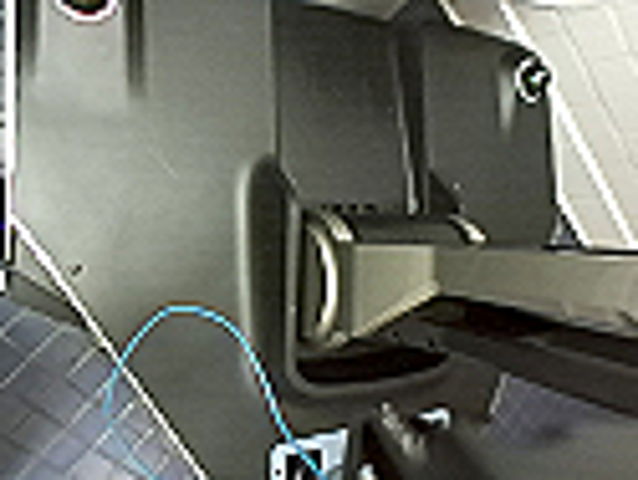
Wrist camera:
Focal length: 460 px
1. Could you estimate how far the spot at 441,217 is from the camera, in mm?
That's 454 mm.
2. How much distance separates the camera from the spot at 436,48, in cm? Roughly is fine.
Somewhere near 54 cm.
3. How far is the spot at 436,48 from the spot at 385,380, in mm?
roughly 381 mm
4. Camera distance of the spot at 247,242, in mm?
Its depth is about 424 mm.
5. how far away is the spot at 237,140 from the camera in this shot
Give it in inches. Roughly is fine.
It's 17 in away.
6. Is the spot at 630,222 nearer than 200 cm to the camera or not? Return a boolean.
true
